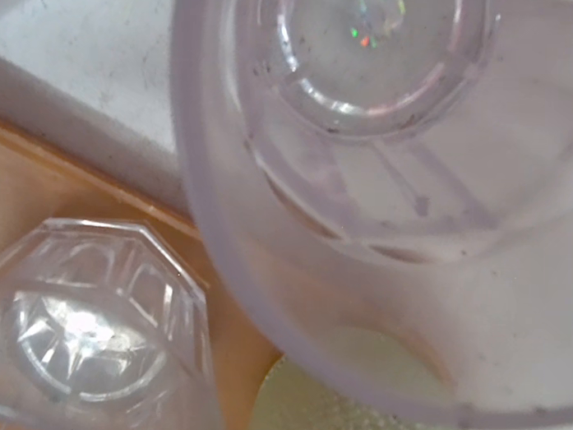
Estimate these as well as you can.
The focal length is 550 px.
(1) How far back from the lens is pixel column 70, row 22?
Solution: 13.2 cm
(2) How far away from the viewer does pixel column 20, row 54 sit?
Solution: 13.3 cm
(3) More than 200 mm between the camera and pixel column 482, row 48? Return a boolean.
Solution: False
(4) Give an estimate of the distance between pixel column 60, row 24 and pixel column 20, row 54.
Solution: 1.3 cm
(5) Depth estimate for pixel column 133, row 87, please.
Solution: 14.0 cm
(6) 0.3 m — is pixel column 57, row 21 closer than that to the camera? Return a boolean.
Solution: True
